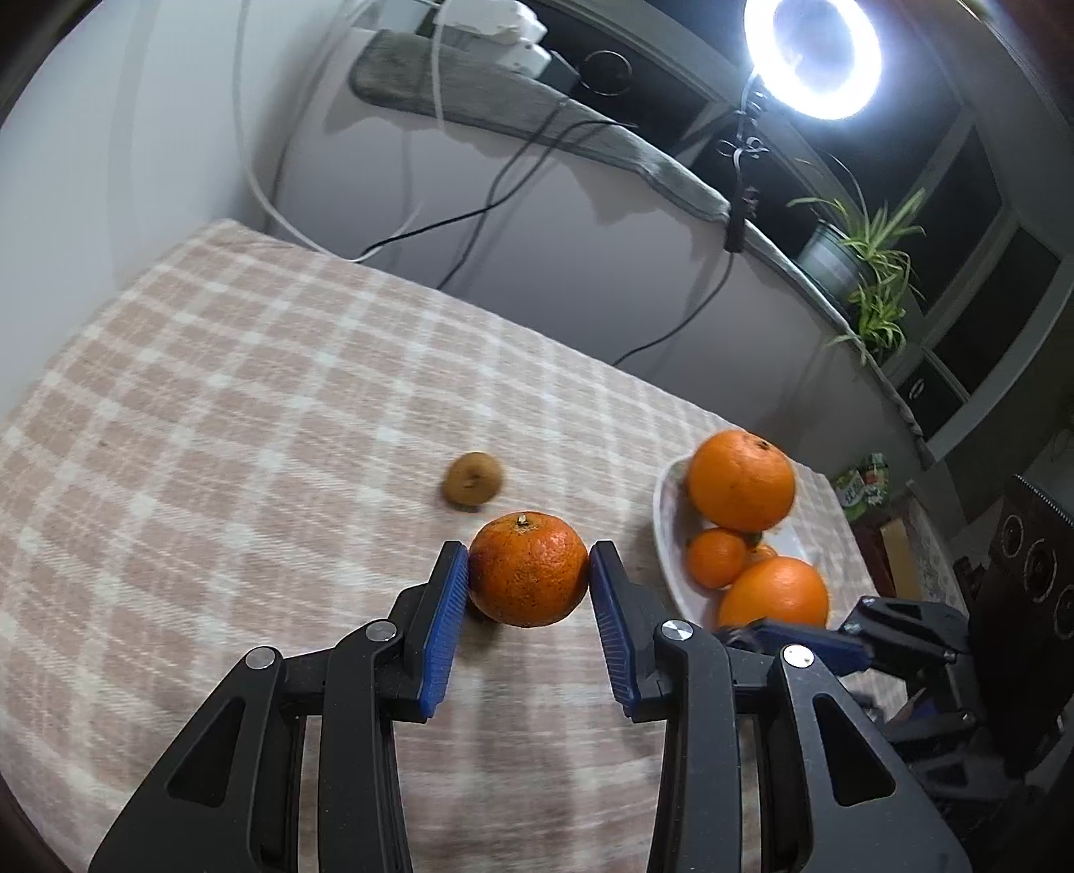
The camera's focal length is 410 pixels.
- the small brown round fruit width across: 3cm
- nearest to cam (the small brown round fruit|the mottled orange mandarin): The mottled orange mandarin
